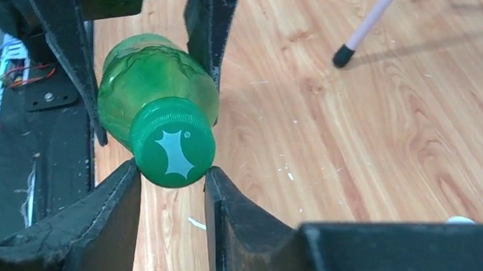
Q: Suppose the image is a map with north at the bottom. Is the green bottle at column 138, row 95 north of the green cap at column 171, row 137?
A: no
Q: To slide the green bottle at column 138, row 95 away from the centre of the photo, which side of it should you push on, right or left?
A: right
